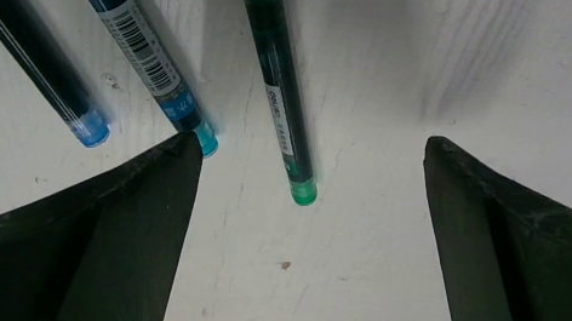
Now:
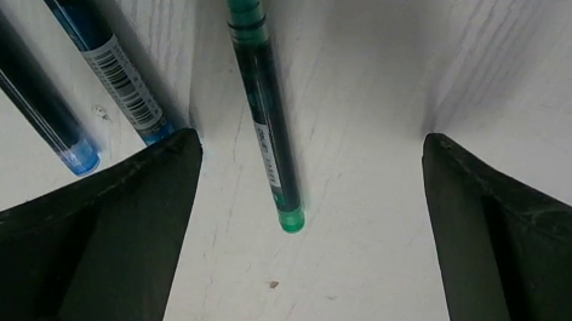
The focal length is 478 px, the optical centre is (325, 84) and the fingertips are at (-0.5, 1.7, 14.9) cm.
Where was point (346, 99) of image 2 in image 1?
[358, 61]
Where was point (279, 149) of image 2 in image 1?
[291, 115]
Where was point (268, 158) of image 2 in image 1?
[280, 123]
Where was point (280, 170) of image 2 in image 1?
[293, 137]
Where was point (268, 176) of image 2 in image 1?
[280, 144]
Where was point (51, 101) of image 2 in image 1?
[61, 68]
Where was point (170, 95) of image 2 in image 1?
[184, 59]
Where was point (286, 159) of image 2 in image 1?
[298, 126]
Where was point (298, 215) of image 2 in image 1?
[310, 186]
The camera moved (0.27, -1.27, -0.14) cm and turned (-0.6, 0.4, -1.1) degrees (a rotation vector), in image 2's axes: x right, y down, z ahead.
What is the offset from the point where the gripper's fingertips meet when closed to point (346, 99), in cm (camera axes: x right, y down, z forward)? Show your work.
Match in image 1: (358, 61)
Lens distortion: small
Without the rotation = (358, 61) rotated by (0.6, -0.4, 1.1) degrees = (355, 57)
Parallax in y = 57 - 99 = -42 px
Pixels from centre = 57 - 84 = -27 px
Depth = (focal length · move down - pixels from centre · move ahead) / parallax = (478 · (-1.27) - (-27) · (-0.14)) / (-42) = (-607.06 - 3.78) / (-42) = -610.84 / (-42) = 14.5 cm
Right of the camera = (x - centre x) · depth / focal length = (346 - 325) · 14.5 / 478 = 0.6 cm
Down from the camera = (y - centre y) · depth / focal length = (99 - 84) · 14.5 / 478 = 0.5 cm
Offset = (right, down, depth) - fingertips = (0.6, 0.5, 14.5) - (-0.5, 1.7, 14.9) = (1.1, -1.2, -0.4) cm
Between the fingers? maybe
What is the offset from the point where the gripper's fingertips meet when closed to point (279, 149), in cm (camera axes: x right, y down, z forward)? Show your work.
Match in image 1: (291, 115)
Lens distortion: small
Without the rotation = (291, 115) rotated by (0.6, -0.4, 1.1) degrees = (287, 109)
Parallax in y = 109 - 149 = -40 px
Pixels from centre = 109 - 84 = 25 px
Depth = (focal length · move down - pixels from centre · move ahead) / parallax = (478 · (-1.27) - 25 · (-0.14)) / (-40) = (-607.06 - (-3.5)) / (-40) = -603.56 / (-40) = 15.1 cm
Right of the camera = (x - centre x) · depth / focal length = (279 - 325) · 15.1 / 478 = -1.5 cm
Down from the camera = (y - centre y) · depth / focal length = (149 - 84) · 15.1 / 478 = 2.1 cm
Offset = (right, down, depth) - fingertips = (-1.5, 2.1, 15.1) - (-0.5, 1.7, 14.9) = (-1.0, 0.4, 0.2) cm
Between the fingers? yes
